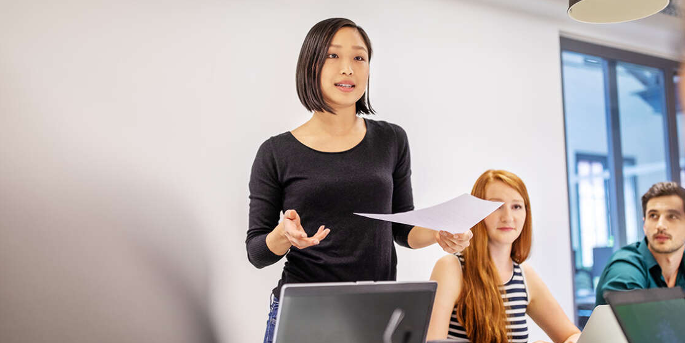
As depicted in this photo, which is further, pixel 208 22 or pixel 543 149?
pixel 543 149

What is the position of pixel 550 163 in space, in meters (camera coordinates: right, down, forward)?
(1.36, -0.05, 4.07)

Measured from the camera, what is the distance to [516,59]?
4.02m

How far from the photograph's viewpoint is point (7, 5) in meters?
2.52

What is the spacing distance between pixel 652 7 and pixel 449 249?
1.20 m

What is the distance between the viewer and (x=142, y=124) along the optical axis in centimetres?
274

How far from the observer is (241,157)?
2.96 metres

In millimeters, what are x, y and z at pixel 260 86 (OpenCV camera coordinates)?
(-400, -413, 3052)

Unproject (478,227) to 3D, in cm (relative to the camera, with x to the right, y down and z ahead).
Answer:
(49, 20, 225)

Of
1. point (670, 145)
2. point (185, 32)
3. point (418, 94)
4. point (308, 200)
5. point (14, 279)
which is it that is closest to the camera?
point (308, 200)

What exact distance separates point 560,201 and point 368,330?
315cm

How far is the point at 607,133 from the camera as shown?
4579 millimetres

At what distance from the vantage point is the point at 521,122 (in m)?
3.98

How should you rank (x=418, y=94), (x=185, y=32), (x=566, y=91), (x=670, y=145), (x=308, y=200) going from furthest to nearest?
(x=566, y=91)
(x=670, y=145)
(x=418, y=94)
(x=185, y=32)
(x=308, y=200)

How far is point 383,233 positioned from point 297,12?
161 centimetres

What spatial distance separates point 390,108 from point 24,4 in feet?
5.96

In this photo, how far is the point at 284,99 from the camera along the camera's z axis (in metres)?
3.12

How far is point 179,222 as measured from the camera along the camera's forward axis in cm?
276

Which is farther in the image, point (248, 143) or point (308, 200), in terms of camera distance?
point (248, 143)

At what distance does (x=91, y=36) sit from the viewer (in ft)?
8.74

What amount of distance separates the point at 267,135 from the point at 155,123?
54cm

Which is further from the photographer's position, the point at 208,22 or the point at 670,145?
the point at 670,145

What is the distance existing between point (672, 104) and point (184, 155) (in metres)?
3.93
